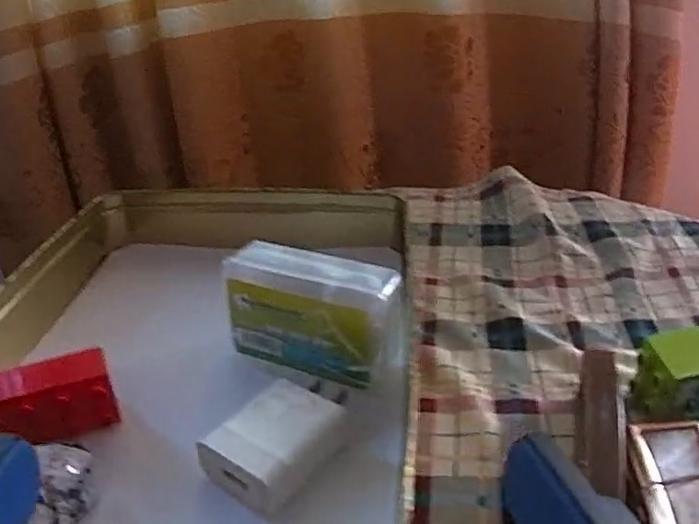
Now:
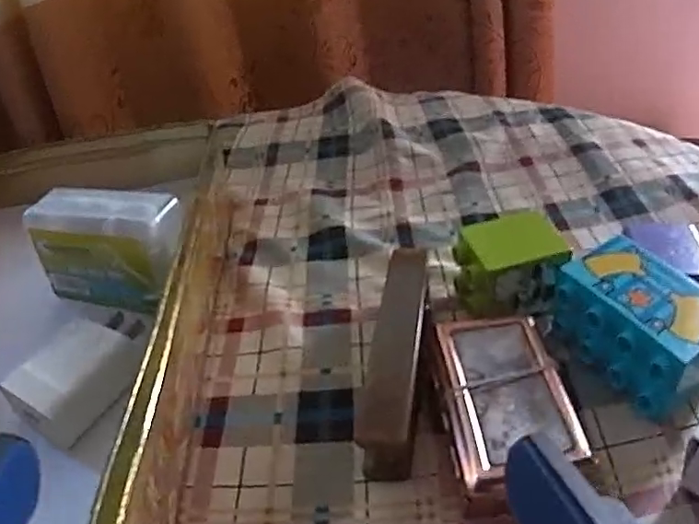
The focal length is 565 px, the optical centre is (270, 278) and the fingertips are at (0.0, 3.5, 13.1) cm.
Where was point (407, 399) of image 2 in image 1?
[618, 492]
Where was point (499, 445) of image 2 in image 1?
out of view
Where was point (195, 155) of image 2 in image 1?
[377, 225]
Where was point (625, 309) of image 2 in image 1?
out of view
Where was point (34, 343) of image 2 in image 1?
[224, 399]
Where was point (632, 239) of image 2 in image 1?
out of view
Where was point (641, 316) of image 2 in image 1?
out of view
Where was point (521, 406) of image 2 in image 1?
out of view
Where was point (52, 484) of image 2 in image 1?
out of view
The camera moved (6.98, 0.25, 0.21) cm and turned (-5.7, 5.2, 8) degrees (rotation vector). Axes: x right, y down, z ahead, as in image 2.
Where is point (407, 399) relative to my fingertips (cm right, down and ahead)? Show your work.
Match in image 1: (618, 492)
Lens distortion: too large to triangulate
Depth by eye: about 17.0 cm
Right of the camera: about 4.3 cm
Down from the camera: about 3.8 cm
From the fingertips = (right, down, depth) - fingertips = (4.3, 3.8, 17.0) - (0.0, 3.5, 13.1) = (4.3, 0.3, 3.9) cm
Is that point where the fingertips would close? no
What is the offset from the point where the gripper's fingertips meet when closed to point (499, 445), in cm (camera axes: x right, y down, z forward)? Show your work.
Match in image 1: out of view, so can't triangulate
Depth by eye: about 15.4 cm
Right of the camera: about 6.9 cm
Down from the camera: about 5.0 cm
From the fingertips = (right, down, depth) - fingertips = (6.9, 5.0, 15.4) - (0.0, 3.5, 13.1) = (6.9, 1.5, 2.3) cm
Is that point where the fingertips would close? no
